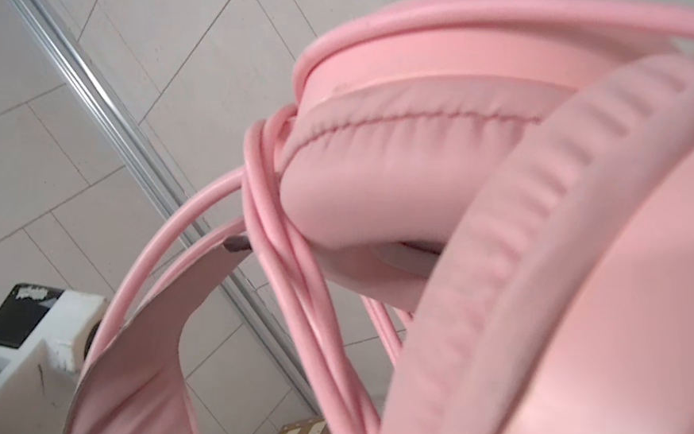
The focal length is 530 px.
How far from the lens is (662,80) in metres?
0.07

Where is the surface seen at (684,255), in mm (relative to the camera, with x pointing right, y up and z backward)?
(34, -4, -53)

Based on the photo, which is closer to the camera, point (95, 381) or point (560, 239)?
point (560, 239)

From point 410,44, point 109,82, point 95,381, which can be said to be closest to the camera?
point 410,44

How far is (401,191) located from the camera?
0.08 meters

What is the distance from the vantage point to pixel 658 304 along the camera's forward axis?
5.3cm

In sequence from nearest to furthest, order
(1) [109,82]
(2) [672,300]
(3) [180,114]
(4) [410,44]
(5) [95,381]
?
(2) [672,300] < (4) [410,44] < (5) [95,381] < (3) [180,114] < (1) [109,82]

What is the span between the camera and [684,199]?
5.6cm

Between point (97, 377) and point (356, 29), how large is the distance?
14.5 cm

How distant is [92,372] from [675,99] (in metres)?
0.18

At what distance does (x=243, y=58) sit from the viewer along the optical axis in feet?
1.92

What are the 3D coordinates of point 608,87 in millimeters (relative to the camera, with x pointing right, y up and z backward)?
(32, 14, -68)

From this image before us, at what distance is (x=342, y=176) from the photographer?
86 mm

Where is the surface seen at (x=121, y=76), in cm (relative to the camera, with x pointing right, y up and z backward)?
(-28.9, 16.3, -71.1)

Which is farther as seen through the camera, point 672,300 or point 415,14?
point 415,14

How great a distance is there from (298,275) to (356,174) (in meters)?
0.02

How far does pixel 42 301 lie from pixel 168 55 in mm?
481

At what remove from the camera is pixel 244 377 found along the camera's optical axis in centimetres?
75.5

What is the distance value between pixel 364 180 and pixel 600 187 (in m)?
0.04

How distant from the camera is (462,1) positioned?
0.09 metres

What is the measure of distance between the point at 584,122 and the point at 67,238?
71.7 centimetres

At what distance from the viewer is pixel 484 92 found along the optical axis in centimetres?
8.1

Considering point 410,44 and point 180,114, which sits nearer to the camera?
point 410,44
